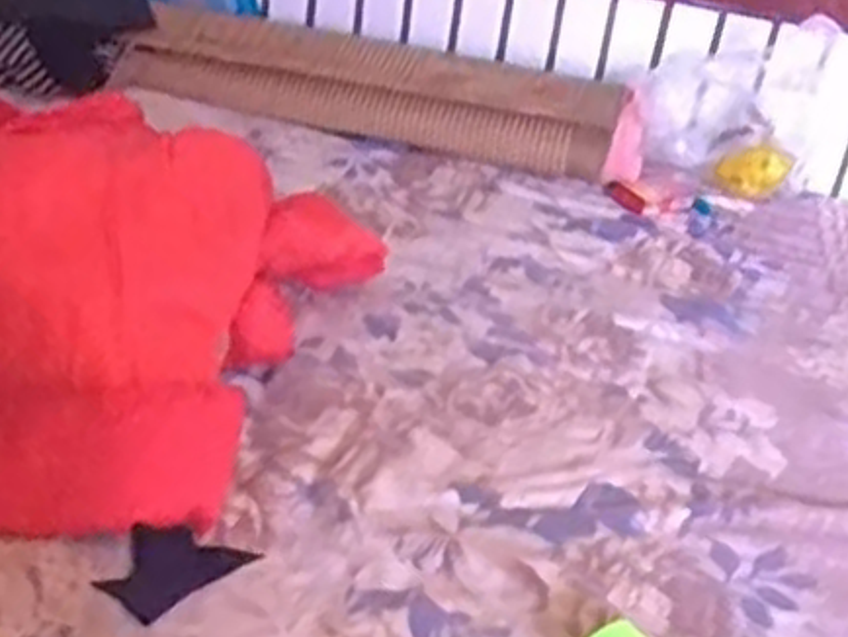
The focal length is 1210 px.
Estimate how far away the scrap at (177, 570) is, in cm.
84.2
